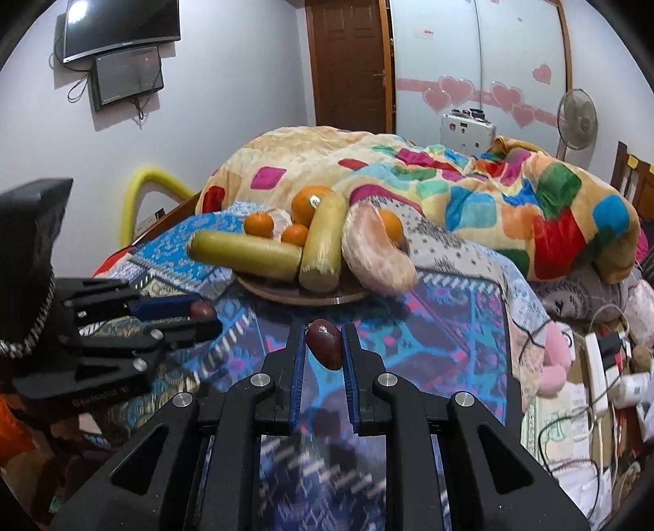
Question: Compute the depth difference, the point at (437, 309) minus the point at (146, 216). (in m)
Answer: -0.907 metres.

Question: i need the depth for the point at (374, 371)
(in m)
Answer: 0.084 metres.

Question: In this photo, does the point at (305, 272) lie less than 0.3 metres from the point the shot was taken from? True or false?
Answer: True.

